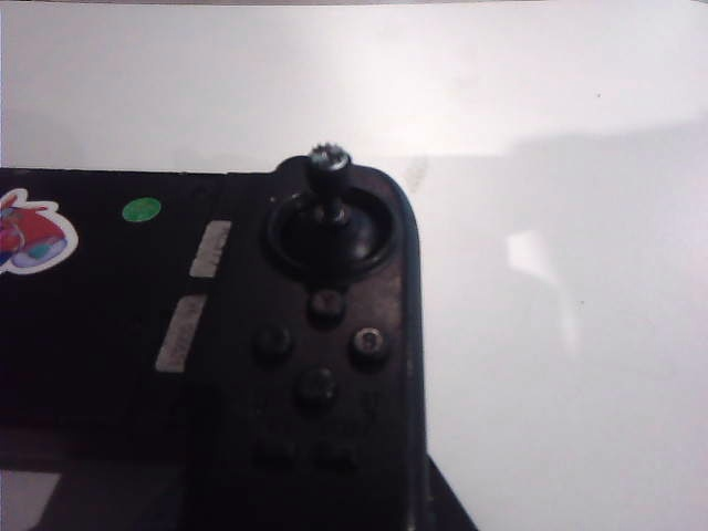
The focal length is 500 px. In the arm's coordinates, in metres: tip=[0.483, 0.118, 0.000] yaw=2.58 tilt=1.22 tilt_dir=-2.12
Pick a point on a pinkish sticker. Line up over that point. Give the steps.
Pinkish sticker: at (38, 238)
Where the gripper would land: (313, 459)
Gap right in the picture ≈ -0.077 m
Gap up in the picture ≈ 0.057 m
Picture right, in the arm's axes = (cos(yaw), sin(yaw)) = (cos(2.58), sin(2.58)) = (-0.846, 0.533)
Picture up, in the arm's axes = (-sin(yaw), cos(yaw)) = (-0.533, -0.846)
Move = gap right × picture right + gap up × picture up = -0.077 × (-0.846, 0.533) + 0.057 × (-0.533, -0.846) = (0.035, -0.089) m
New position = tip + move = (0.483, 0.118) + (0.035, -0.089) = (0.518, 0.029) m
Length of the move = √(0.035² + (-0.089)²) = 0.096 m
Lined up before the move (within 0.02 m)? 0.096 ≥ 0.02, so no
